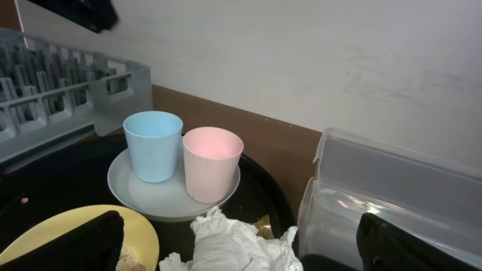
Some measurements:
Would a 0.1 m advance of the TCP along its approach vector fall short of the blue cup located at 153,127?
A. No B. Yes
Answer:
B
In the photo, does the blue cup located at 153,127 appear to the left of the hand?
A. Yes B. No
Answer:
A
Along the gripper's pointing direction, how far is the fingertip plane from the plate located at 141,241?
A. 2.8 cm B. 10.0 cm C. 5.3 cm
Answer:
B
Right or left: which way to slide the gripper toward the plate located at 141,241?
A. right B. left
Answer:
B
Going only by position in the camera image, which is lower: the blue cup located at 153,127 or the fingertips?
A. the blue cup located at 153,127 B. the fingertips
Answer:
B
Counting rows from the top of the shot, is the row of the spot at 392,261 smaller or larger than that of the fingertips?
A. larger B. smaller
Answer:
A
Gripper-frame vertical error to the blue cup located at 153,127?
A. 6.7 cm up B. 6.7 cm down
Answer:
B
